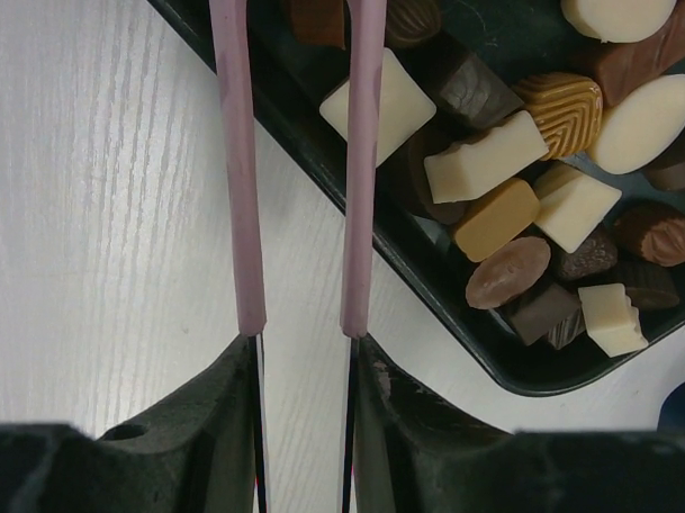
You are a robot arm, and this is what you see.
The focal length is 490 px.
**from the fingertips, is the black tray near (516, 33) under 2 in away
(Y/N)**
N

